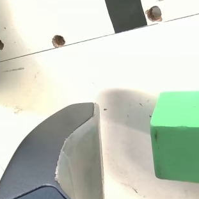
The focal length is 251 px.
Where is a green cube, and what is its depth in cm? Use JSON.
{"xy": [190, 138], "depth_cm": 12.8}
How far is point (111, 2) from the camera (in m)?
0.141
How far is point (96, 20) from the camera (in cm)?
15.0
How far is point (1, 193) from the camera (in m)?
0.075
